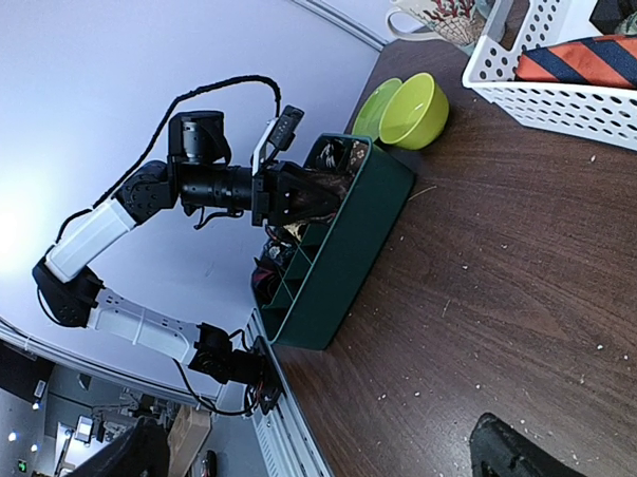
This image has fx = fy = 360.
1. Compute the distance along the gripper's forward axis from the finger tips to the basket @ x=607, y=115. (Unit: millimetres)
About 133mm, forward only.
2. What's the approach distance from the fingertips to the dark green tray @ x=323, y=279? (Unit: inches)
13.3in ahead.
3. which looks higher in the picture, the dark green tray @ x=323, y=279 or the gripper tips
In the picture, the dark green tray @ x=323, y=279 appears higher than the gripper tips.
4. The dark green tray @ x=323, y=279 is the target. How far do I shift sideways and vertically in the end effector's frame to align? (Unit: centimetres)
You'd move 1.2cm right and 12.7cm down.
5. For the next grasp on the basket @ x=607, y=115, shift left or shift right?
Looks like right.
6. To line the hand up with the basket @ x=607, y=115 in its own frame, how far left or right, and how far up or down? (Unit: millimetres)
Shift 198mm right and 102mm up.
